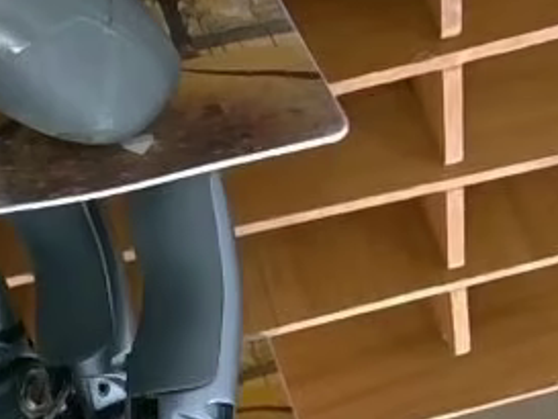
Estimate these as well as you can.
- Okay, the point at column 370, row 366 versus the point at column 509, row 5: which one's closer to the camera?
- The point at column 509, row 5
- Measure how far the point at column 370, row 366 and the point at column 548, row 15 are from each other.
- Approximately 3 inches
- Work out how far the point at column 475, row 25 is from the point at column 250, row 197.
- Approximately 2 inches
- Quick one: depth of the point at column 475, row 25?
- Approximately 6 inches
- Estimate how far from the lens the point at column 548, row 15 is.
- Approximately 6 inches
